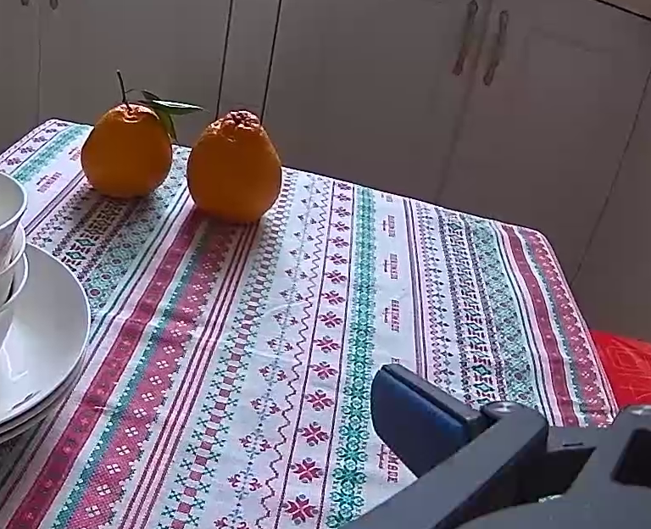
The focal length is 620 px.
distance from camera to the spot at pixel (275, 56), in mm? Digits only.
1118
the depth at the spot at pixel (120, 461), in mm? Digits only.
307
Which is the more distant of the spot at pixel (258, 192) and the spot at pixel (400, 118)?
spot at pixel (400, 118)
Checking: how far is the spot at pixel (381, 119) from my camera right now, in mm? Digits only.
1183
